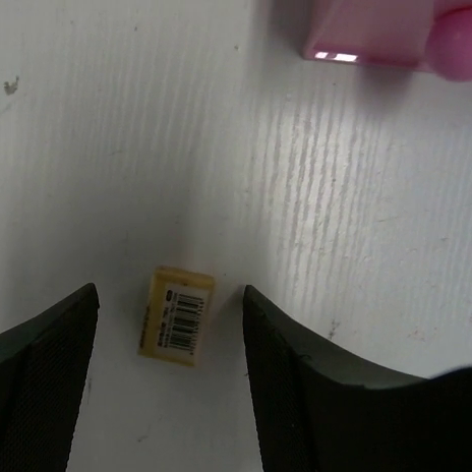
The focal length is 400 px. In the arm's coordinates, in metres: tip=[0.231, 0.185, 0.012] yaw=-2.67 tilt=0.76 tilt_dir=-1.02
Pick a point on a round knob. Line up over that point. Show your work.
Round knob: pixel (468, 43)
Spot straight below the gripper: (168, 294)
Offset right in the image ≈ 0.077 m
Offset up in the image ≈ 0.073 m
Image right, in the arm's axes = (cos(yaw), sin(yaw)) = (cos(-2.67), sin(-2.67)) = (-0.891, -0.454)
Image up, in the arm's axes = (-sin(yaw), cos(yaw)) = (0.454, -0.891)
Move = offset right × image right + offset up × image up = 0.077 × (-0.891, -0.454) + 0.073 × (0.454, -0.891) = (-0.035, -0.100) m
Target = tip + move = (0.231, 0.185) + (-0.035, -0.100) = (0.196, 0.085) m
Length of the move = √((-0.035)² + (-0.100)²) = 0.106 m
Lined up before the move (within 0.02 m)? 0.106 ≥ 0.02, so no
